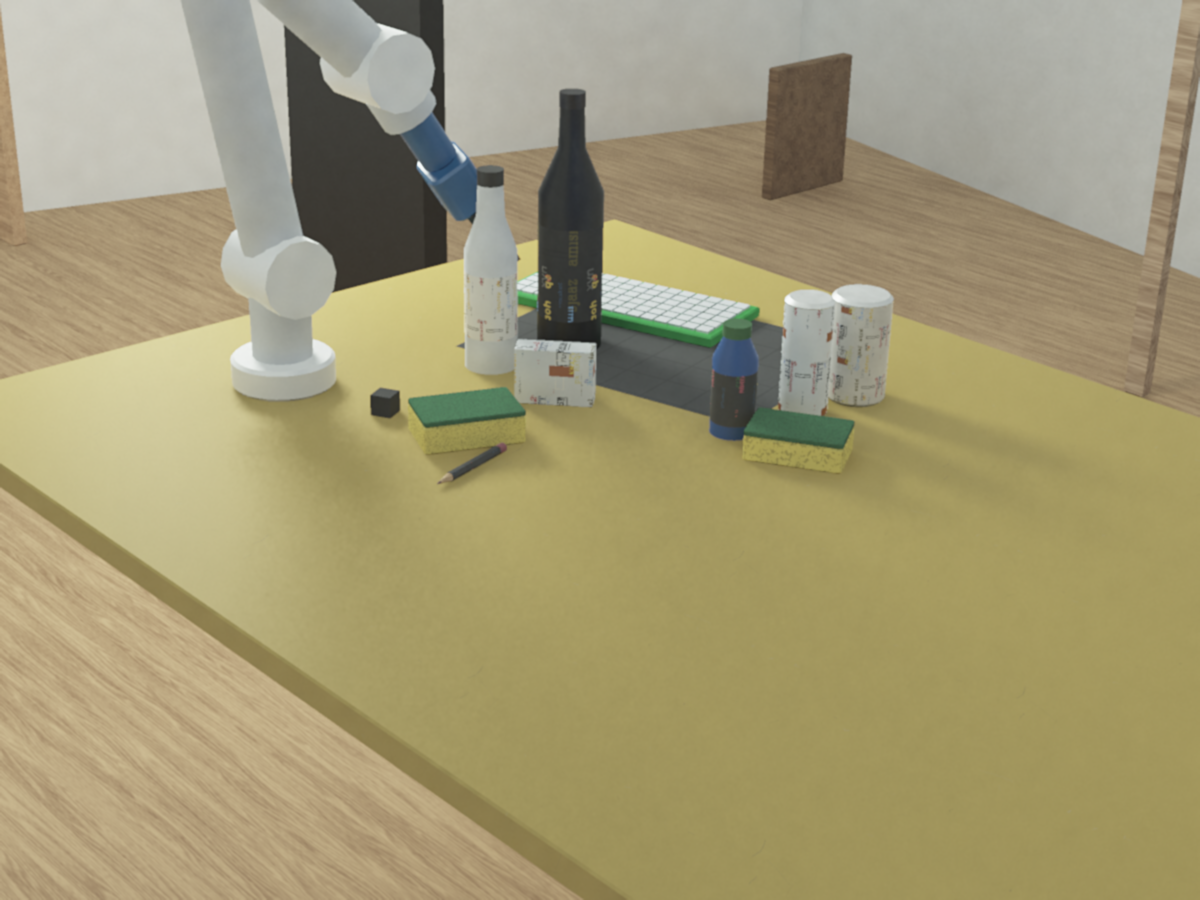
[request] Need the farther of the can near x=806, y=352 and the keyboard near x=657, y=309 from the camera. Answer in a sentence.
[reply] Of the can near x=806, y=352 and the keyboard near x=657, y=309, the one farther from the camera is the keyboard.
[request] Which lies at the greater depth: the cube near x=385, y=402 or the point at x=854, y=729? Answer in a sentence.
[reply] Of the two, the cube near x=385, y=402 and the point at x=854, y=729, the farther is the cube near x=385, y=402.
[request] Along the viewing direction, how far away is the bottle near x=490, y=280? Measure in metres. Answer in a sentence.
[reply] Measured from the camera, the bottle near x=490, y=280 is 2.04 metres away.
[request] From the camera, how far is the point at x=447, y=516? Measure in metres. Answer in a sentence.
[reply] The camera is separated from the point at x=447, y=516 by 1.75 metres.
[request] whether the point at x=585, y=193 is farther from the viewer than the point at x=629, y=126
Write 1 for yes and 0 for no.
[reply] 0
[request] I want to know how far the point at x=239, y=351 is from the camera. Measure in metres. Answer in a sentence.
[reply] The z-distance from the camera to the point at x=239, y=351 is 2.04 metres.
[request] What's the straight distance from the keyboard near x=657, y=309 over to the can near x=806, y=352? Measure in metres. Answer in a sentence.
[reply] The real-world distance between the keyboard near x=657, y=309 and the can near x=806, y=352 is approximately 0.34 metres.
